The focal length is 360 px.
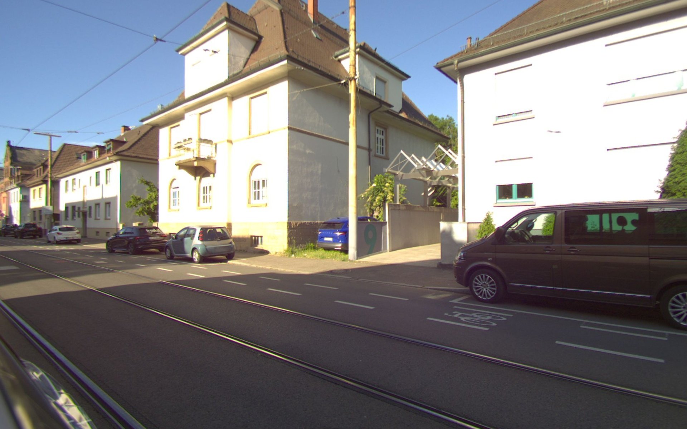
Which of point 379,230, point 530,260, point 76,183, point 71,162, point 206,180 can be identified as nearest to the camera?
point 530,260

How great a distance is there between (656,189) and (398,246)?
28.8ft

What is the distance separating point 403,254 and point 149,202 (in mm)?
21341

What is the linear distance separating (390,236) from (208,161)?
10629 millimetres

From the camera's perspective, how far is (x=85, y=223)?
3594 centimetres

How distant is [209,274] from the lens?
37.0 ft

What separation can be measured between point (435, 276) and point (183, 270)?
8531 millimetres

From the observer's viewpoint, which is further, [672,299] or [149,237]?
[149,237]

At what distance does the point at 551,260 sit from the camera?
637cm

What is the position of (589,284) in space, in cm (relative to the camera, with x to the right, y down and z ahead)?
(424, 116, 601)

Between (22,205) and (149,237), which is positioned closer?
(149,237)

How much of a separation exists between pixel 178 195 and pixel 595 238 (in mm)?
23032

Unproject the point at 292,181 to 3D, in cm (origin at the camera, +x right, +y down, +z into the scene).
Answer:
(-210, -142, 1649)

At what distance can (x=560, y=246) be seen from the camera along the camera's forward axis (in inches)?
247

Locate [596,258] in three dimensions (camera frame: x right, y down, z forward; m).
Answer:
(4.29, 0.73, 5.93)

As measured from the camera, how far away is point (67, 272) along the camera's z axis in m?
11.3

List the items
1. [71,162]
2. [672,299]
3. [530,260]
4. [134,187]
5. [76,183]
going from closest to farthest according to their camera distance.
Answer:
1. [672,299]
2. [530,260]
3. [134,187]
4. [76,183]
5. [71,162]

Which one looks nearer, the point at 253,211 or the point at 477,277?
the point at 477,277

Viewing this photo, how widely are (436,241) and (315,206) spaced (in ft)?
21.9

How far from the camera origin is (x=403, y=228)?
1626cm

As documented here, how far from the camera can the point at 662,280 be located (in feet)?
17.7

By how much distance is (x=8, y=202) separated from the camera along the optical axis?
62.9m

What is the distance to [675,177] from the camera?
8013 mm
